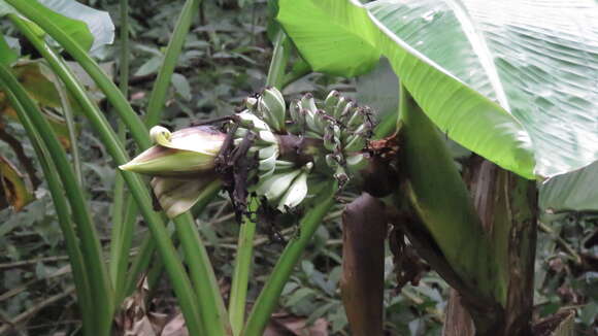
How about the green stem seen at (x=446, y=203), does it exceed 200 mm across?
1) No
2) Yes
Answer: 1) No
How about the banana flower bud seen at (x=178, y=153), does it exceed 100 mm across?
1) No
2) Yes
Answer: 1) No
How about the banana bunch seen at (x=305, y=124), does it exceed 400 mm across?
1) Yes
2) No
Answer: 2) No
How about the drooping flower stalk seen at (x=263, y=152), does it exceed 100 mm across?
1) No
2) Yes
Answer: 2) Yes
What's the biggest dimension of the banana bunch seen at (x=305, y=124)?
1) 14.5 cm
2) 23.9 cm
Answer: 2) 23.9 cm
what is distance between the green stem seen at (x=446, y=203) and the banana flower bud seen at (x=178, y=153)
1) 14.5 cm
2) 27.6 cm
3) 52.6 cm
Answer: 3) 52.6 cm
